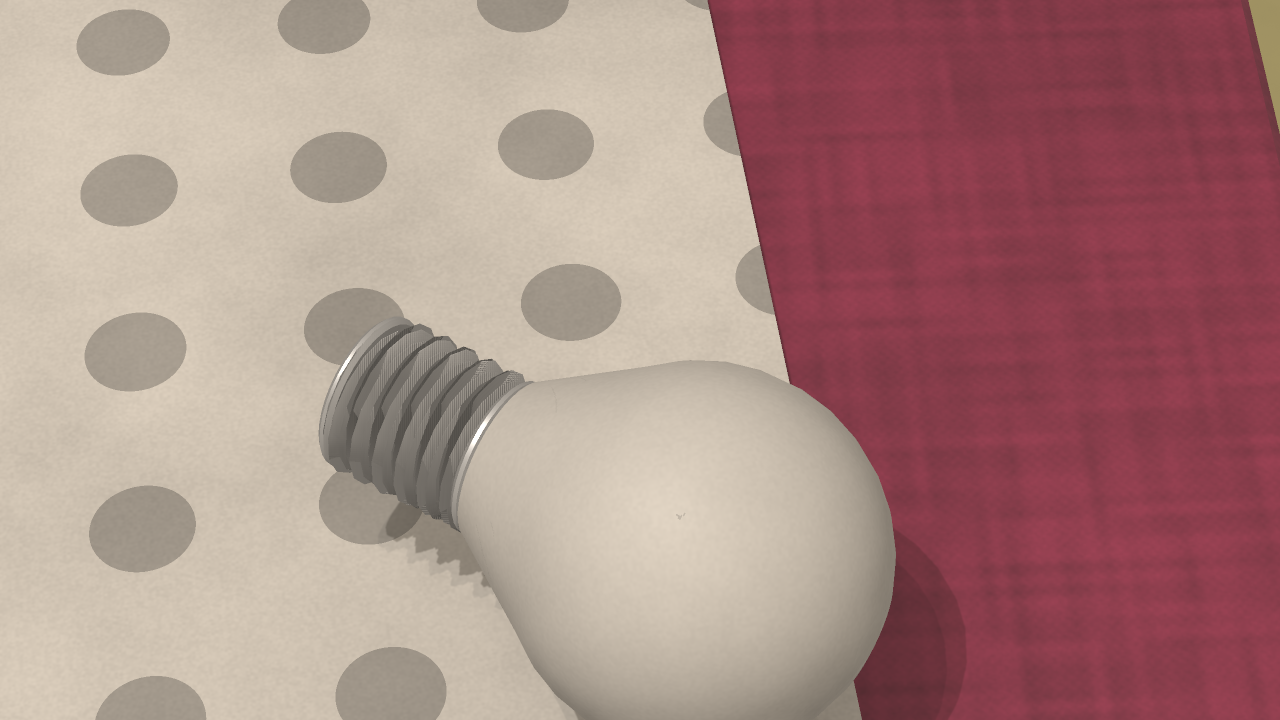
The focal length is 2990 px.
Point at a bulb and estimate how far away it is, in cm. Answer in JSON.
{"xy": [636, 520], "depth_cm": 40.8}
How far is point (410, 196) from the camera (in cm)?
51.7
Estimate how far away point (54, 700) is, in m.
0.45
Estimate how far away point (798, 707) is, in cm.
41.9
